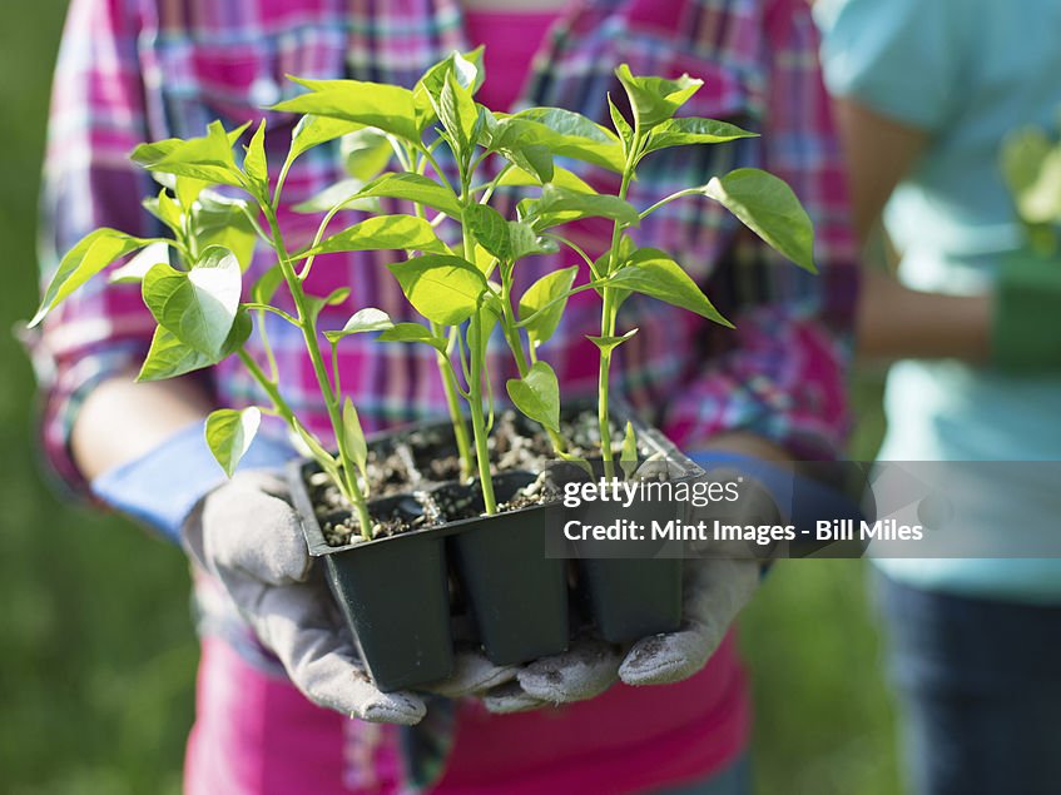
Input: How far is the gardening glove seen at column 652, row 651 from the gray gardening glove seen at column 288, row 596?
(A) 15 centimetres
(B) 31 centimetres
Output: A
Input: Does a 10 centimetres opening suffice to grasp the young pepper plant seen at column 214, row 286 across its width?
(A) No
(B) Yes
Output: A
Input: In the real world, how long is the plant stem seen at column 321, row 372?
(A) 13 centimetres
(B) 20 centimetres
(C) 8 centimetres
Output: A
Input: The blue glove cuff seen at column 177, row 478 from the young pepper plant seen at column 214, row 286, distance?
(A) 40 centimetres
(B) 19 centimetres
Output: B
